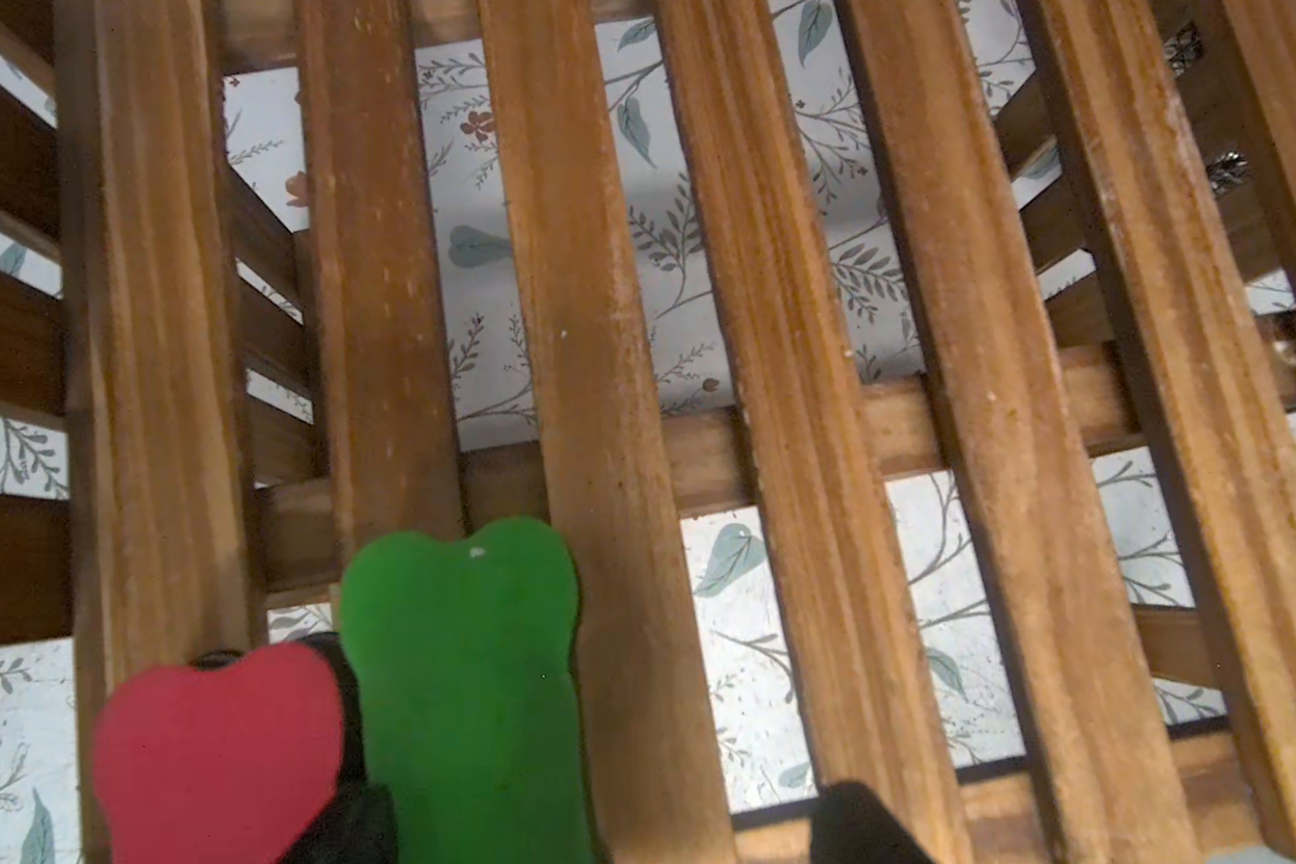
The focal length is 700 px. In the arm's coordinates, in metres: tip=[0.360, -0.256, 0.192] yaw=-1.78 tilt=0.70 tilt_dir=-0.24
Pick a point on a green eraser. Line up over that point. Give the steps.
Green eraser: pixel (474, 774)
Going straight down, the gripper lands at: (591, 802)
Error right in the picture ≈ -0.017 m
Error up in the picture ≈ 0.005 m
Picture right, in the arm's axes = (cos(yaw), sin(yaw)) = (cos(-1.78), sin(-1.78)) = (-0.208, -0.978)
Picture up, in the arm's axes = (-sin(yaw), cos(yaw)) = (0.978, -0.208)
Move = error right * picture right + error up * picture up = -0.017 * (-0.208, -0.978) + 0.005 * (0.978, -0.208) = (0.008, 0.016) m
New position = tip + move = (0.360, -0.256) + (0.008, 0.016) = (0.368, -0.240) m
Distance to move = sqrt(0.008^2 + 0.016^2) = 0.018 m
Lined up before the move (within 0.02 m)? 0.018 < 0.02, so yes
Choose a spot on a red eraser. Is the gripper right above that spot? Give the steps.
Red eraser: pixel (222, 774)
Going straight down, the gripper lands at: (591, 802)
Error right in the picture ≈ -0.055 m
Error up in the picture ≈ 0.004 m
Picture right, in the arm's axes = (cos(yaw), sin(yaw)) = (cos(-1.78), sin(-1.78)) = (-0.208, -0.978)
Picture up, in the arm's axes = (-sin(yaw), cos(yaw)) = (0.978, -0.208)
Move = error right * picture right + error up * picture up = -0.055 * (-0.208, -0.978) + 0.004 * (0.978, -0.208) = (0.015, 0.053) m
New position = tip + move = (0.360, -0.256) + (0.015, 0.053) = (0.375, -0.203) m
Distance to move = sqrt(0.015^2 + 0.053^2) = 0.055 m
Lined up (within 0.02 m)? 0.055 >= 0.02, so no
